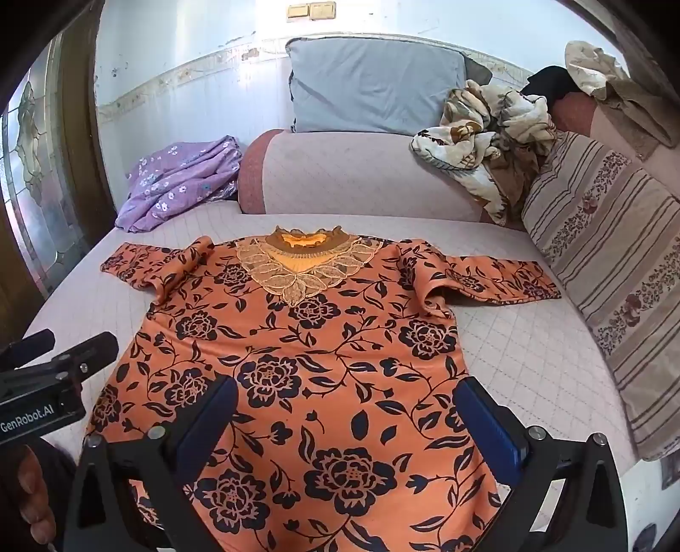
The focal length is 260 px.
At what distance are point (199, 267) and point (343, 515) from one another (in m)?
0.437

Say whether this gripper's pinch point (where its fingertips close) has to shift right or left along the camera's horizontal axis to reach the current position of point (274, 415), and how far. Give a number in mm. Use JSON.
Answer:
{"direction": "left", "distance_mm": 72}

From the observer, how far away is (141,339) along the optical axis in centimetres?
29.5

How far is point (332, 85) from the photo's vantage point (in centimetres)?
61.0

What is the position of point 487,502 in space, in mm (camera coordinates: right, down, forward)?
(136, 196, 165)

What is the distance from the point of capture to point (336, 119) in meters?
0.669

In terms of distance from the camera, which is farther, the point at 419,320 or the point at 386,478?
the point at 419,320

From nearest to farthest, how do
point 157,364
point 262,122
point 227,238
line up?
point 157,364 → point 227,238 → point 262,122

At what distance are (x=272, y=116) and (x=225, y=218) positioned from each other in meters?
0.480

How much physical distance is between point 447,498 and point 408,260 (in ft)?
1.051

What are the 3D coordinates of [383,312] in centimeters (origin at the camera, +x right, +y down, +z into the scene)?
(5.2, 1.8, 34.6)

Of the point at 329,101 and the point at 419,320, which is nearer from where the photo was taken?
the point at 419,320

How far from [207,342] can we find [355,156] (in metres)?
0.561

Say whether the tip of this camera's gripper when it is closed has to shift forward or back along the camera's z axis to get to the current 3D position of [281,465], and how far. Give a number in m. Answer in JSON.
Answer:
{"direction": "forward", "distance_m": 0.073}

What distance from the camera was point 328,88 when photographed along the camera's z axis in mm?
615

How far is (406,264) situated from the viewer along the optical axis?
388mm

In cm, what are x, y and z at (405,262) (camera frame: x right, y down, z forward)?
(9.3, -5.5, 39.2)

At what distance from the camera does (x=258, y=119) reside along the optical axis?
0.762 meters

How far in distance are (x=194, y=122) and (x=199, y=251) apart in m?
0.788

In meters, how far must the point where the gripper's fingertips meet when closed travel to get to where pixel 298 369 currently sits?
0.164

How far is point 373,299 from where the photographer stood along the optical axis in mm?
363

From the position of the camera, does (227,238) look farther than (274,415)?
Yes

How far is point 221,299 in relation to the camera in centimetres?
35.6

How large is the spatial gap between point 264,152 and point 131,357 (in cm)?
62.4

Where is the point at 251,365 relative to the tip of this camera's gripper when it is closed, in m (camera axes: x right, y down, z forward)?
(-0.107, 0.040, 0.149)

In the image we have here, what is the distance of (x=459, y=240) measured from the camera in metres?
0.516

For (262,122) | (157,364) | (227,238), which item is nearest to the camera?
(157,364)
